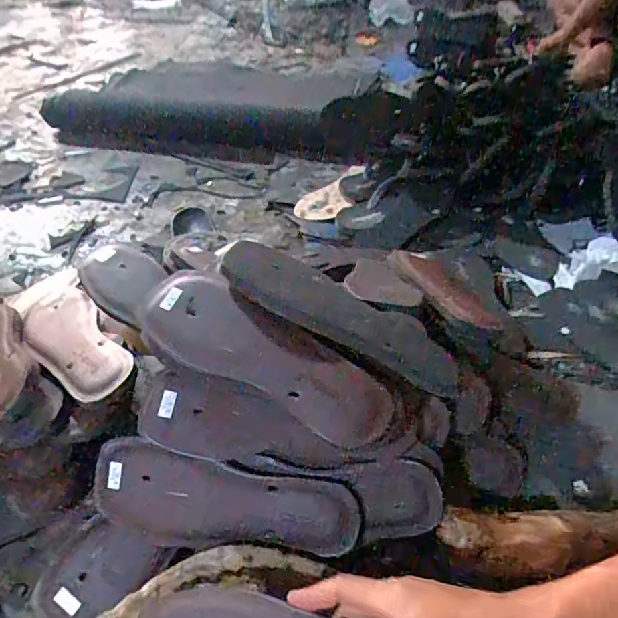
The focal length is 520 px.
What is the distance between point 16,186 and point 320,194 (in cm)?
61.7

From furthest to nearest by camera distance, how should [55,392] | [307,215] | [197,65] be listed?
[197,65] > [307,215] > [55,392]

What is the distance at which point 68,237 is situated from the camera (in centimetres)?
94.9

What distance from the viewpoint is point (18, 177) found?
1087mm

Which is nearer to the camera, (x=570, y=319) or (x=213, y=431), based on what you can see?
(x=213, y=431)

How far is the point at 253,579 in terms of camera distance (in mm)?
438

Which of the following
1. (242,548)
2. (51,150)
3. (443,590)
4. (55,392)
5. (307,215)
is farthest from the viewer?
(51,150)

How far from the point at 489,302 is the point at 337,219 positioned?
0.307 metres

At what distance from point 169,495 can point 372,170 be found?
828mm

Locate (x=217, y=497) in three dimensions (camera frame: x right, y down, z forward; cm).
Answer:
(-8.4, 17.2, 47.9)

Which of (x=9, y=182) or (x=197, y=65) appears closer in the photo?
(x=9, y=182)

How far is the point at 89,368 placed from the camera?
1.679 feet

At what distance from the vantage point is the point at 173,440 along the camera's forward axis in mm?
483

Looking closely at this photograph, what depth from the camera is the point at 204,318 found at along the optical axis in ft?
1.574

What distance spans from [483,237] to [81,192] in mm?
775

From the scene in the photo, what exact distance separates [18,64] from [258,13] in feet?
2.491

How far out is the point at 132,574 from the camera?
47.4cm

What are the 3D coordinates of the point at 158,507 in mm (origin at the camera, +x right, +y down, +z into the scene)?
(-139, 184, 485)

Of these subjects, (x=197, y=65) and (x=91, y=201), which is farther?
(x=197, y=65)

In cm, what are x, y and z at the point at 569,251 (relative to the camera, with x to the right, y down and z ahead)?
(44.5, -9.9, 89.5)

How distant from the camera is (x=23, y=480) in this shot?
503mm

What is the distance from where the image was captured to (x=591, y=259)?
83.4 centimetres

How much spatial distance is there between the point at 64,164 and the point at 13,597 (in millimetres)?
889
